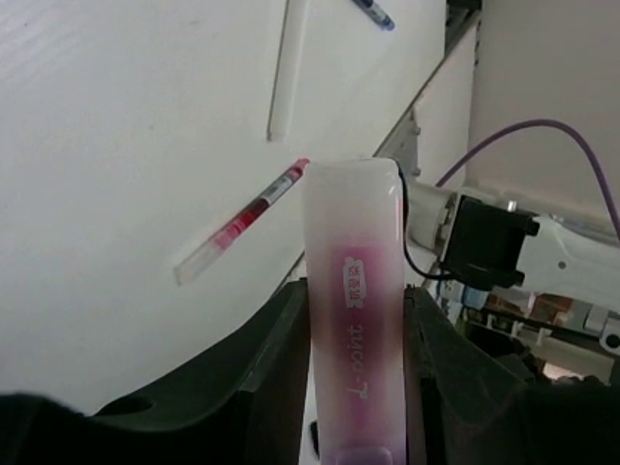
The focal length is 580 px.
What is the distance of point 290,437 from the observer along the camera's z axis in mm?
114

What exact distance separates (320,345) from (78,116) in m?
0.173

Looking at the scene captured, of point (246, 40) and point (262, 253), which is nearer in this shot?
point (246, 40)

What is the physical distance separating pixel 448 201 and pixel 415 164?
13.5 centimetres

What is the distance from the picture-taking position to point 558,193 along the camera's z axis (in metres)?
0.840

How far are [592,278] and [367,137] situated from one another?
0.237 metres

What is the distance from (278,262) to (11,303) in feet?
0.750

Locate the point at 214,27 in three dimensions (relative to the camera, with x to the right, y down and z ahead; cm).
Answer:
(-5.1, -11.1, 32.0)

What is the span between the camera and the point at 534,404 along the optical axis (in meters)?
0.033

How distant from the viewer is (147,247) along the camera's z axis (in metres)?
0.328

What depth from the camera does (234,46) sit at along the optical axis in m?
0.338

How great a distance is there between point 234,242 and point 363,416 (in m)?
0.266

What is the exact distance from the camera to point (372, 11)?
18.40 inches

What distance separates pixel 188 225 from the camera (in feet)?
1.155

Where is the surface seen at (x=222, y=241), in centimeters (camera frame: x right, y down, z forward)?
(-5.6, 0.6, 38.6)

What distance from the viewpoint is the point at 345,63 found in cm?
46.3

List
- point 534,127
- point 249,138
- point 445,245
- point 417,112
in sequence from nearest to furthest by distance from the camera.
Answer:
point 249,138, point 445,245, point 417,112, point 534,127

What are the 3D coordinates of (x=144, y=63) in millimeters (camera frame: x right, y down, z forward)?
(-78, -81, 286)

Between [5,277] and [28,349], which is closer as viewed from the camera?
[5,277]

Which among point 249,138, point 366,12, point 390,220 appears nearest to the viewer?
point 390,220

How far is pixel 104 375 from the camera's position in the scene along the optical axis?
0.330 metres

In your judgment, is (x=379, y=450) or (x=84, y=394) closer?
(x=379, y=450)

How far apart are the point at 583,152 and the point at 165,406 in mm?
818
